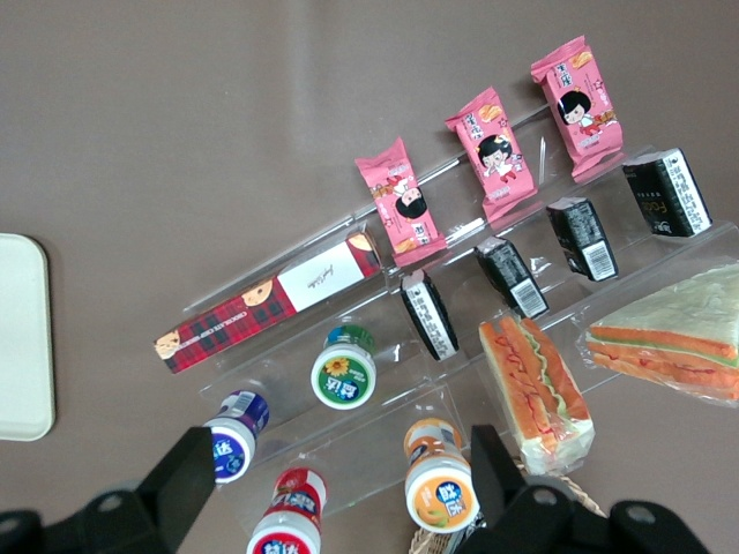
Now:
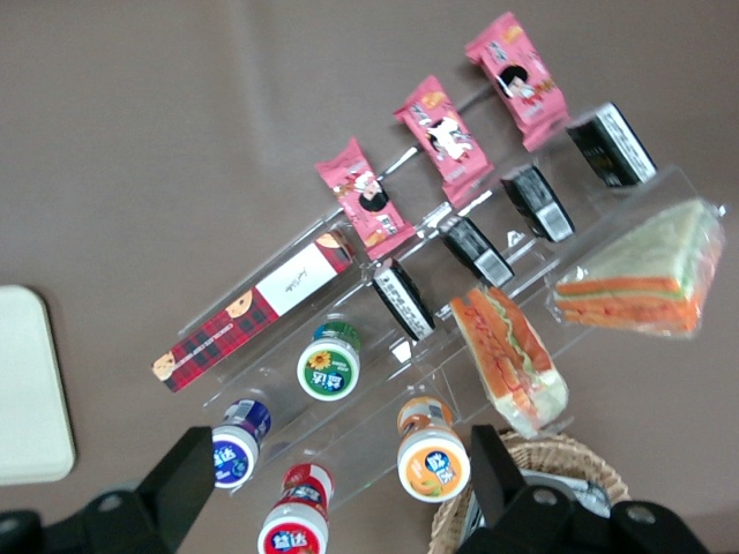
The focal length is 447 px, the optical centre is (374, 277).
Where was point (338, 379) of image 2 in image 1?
[353, 388]
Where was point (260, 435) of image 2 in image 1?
[258, 431]
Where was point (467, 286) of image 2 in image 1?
[491, 309]
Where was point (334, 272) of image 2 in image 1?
[361, 276]
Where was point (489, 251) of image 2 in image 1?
[527, 279]
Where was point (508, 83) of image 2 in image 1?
[570, 110]
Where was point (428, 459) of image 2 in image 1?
[440, 489]
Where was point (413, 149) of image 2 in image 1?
[457, 159]
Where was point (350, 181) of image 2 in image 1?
[390, 183]
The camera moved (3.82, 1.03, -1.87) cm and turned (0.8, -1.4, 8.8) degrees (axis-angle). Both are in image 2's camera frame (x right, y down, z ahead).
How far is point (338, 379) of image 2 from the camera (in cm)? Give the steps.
Same point in image 1: (353, 388)
Lens distortion: small
Corrected for the turn = (353, 388) rotated by (-0.8, 1.4, -8.8) degrees = (382, 396)
Disparity in x = 382 - 338 = 44 px
Pixels from centre = 382 - 374 = 8 px
Depth = (focal length * move right - pixels from centre * move ahead) / disparity = (447 * 3.82 - 8 * (-1.87)) / 44 = (1707.54 - (-14.96)) / 44 = 1722.5 / 44 = 39.1 cm
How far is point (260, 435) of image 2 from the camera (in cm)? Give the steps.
Same point in image 1: (258, 431)
Lens distortion: small
Corrected for the turn = (258, 431) rotated by (-0.8, 1.4, -8.8) degrees = (294, 452)
Disparity in x = 294 - 260 = 34 px
Pixels from centre = 294 - 374 = -80 px
Depth = (focal length * move right - pixels from centre * move ahead) / disparity = (447 * 3.82 - (-80) * (-1.87)) / 34 = (1707.54 - 149.6) / 34 = 1557.94 / 34 = 45.8 cm
